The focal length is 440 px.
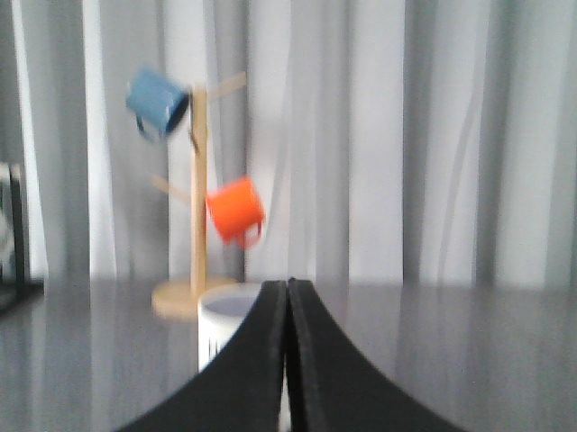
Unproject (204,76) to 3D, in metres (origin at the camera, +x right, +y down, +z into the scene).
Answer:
(-0.133, -0.212, 0.729)

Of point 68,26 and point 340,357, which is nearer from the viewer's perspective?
point 340,357

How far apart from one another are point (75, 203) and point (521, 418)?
28.82 inches

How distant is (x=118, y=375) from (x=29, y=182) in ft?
1.520

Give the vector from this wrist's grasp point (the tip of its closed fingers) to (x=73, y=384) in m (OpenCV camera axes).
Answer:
(-0.203, 0.137, 0.305)

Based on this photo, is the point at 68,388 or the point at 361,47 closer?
the point at 68,388

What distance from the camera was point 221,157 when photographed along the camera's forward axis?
0.761 metres

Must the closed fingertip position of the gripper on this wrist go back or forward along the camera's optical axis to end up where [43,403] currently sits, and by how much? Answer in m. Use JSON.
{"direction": "forward", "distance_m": 0.274}

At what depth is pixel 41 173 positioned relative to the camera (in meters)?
0.752

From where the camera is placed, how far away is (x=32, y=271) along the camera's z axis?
782 millimetres

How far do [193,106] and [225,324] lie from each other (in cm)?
39.3

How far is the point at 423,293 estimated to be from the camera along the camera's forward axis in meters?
0.715

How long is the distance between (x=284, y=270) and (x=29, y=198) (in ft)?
1.484

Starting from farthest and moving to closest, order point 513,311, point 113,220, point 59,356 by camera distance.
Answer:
point 113,220 > point 513,311 > point 59,356

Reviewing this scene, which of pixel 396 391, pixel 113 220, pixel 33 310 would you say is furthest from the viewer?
pixel 113 220

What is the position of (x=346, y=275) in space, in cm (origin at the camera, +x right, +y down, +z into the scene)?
(11.1, 12.7, 80.1)

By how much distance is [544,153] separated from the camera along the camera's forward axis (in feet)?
2.463

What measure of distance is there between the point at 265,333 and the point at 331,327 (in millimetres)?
13

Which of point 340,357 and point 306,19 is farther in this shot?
point 306,19

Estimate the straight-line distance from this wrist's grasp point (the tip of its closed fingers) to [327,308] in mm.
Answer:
537

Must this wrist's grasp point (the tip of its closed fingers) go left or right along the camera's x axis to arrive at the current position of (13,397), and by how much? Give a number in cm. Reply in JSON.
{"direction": "left", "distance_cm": 24.5}

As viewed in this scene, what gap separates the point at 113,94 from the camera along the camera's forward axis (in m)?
0.734

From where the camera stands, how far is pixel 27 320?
56.1 cm

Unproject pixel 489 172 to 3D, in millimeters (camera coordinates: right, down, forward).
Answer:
(360, -59, 790)

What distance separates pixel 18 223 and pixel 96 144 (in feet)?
0.585

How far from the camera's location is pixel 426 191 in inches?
30.20

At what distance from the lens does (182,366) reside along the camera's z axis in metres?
0.461
